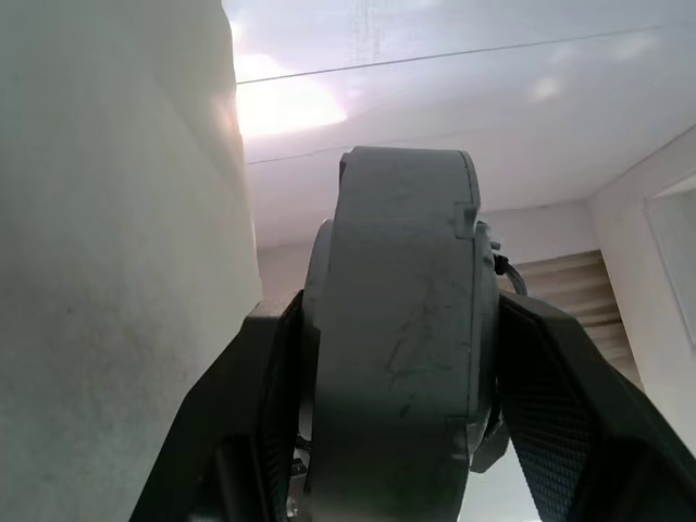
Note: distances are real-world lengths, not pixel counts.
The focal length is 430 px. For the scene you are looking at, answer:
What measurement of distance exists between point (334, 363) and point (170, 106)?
40.6 cm

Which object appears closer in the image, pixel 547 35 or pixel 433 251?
pixel 433 251

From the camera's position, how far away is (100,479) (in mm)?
195

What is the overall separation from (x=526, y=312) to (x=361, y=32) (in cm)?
86.5

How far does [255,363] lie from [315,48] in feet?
2.903

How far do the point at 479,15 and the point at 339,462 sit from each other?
0.921 meters

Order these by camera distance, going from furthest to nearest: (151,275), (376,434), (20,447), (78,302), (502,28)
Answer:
(502,28)
(151,275)
(78,302)
(20,447)
(376,434)

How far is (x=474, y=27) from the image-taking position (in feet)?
2.704

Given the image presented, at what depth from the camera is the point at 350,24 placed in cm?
79.5

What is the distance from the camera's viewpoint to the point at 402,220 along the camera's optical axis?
0.290 feet

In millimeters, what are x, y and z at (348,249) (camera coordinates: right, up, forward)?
(-1, 3, 84)

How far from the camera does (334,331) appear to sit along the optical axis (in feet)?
0.254

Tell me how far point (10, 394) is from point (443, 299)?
0.161 metres

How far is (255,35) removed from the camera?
0.789 meters

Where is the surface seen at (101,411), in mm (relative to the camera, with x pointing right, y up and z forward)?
(-122, -71, 204)

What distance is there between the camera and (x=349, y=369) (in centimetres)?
7.5

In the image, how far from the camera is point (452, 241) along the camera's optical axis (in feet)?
0.277

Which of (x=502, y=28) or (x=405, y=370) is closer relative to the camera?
(x=405, y=370)

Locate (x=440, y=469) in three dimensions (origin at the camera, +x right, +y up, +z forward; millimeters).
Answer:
(15, -35, 73)

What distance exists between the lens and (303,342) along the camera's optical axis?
0.086 metres

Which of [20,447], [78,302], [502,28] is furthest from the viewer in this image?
[502,28]

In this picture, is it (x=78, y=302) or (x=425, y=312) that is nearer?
(x=425, y=312)
